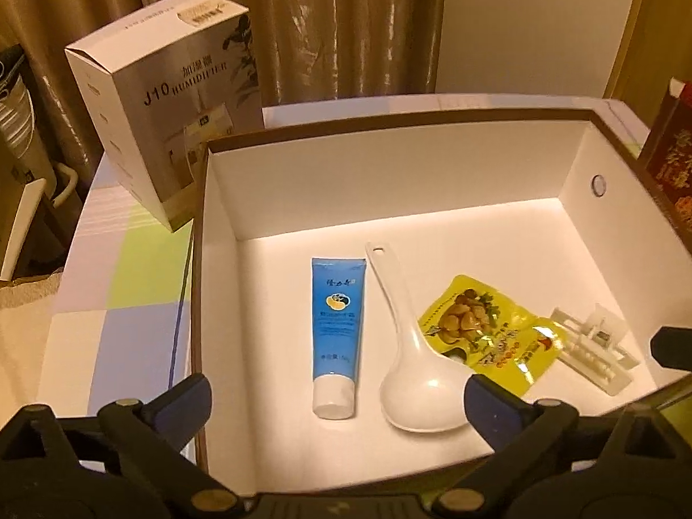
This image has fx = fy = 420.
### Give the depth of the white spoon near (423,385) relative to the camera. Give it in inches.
It's 11.2 in away.

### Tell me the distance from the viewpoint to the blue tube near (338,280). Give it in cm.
34.6 cm.

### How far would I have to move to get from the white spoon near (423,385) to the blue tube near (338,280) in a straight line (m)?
That's roughly 0.113 m.

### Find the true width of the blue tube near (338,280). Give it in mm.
About 33 mm, judging by the image.

